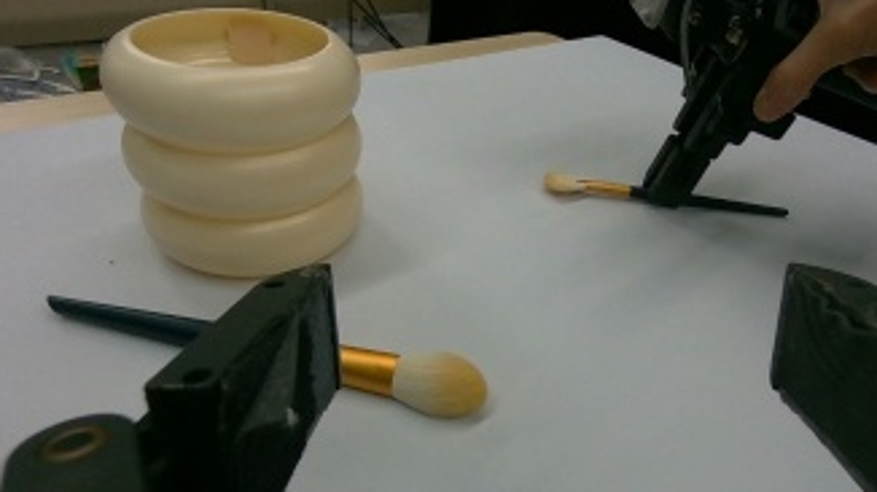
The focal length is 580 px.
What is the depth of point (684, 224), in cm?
36.4
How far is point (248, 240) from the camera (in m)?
0.250
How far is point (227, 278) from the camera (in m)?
0.267
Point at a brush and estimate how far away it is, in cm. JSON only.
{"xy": [434, 383], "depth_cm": 21.5}
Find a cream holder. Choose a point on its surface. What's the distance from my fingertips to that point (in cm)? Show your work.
Where the fingertips would meet: at (564, 289), depth ≈ 11.2 cm
Cream holder: at (232, 82), depth ≈ 21.7 cm
Ahead = object depth − fingertip depth = 21.7 − 11.2 = 10.5 cm
Right of the fingertips ≈ -11.4 cm
Down from the fingertips ≈ -7.1 cm
Distance = √(ahead² + right² + down²) = √(10.5² + (-11.4)² + (-7.1)²) = 17.0 cm
